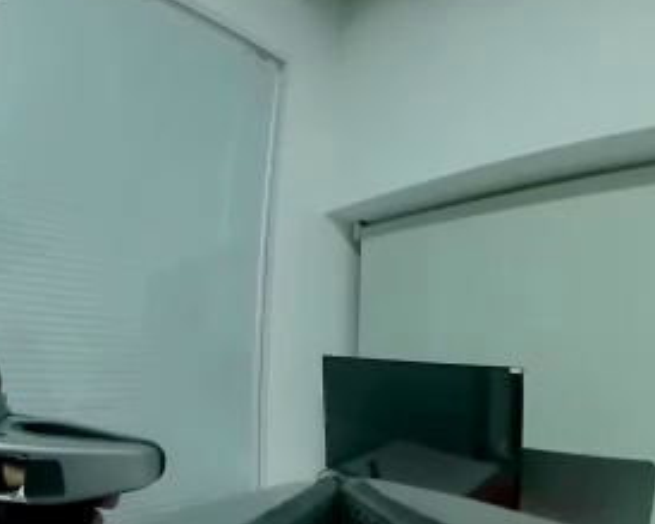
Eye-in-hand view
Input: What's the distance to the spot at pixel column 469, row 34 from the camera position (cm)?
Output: 119.8 cm from the camera.
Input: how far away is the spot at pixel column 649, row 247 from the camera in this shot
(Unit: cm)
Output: 80.7 cm.
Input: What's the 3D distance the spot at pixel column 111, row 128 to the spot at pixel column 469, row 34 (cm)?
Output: Around 127.1 cm.
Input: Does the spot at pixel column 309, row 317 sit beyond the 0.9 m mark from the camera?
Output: yes
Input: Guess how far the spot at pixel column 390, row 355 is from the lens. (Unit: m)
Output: 1.351 m from the camera.
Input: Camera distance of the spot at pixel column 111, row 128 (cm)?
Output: Its depth is about 98.0 cm.
